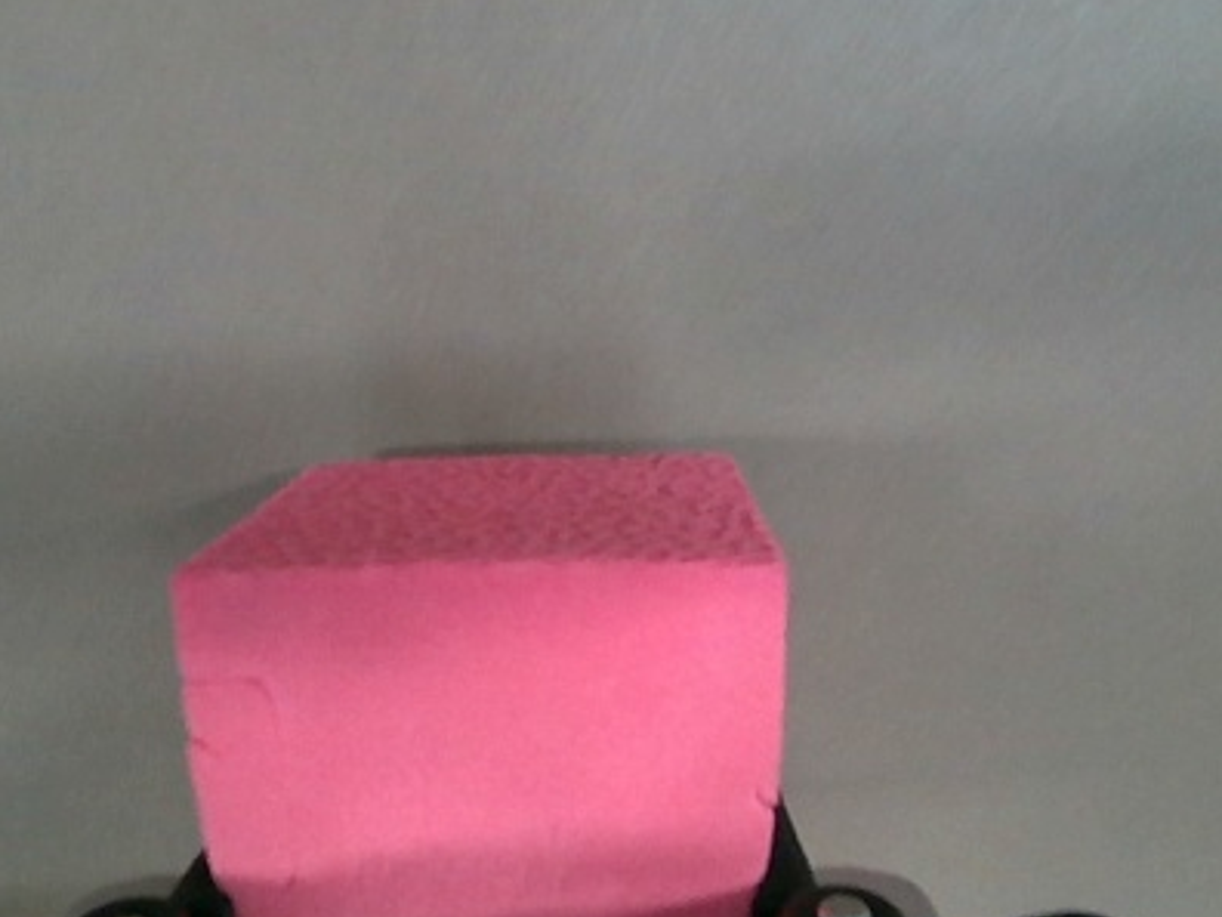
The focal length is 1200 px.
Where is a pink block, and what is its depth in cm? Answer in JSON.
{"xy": [486, 680], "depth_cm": 11.3}
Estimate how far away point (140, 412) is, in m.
0.178
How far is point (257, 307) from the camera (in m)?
0.177
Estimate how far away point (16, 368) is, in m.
0.177
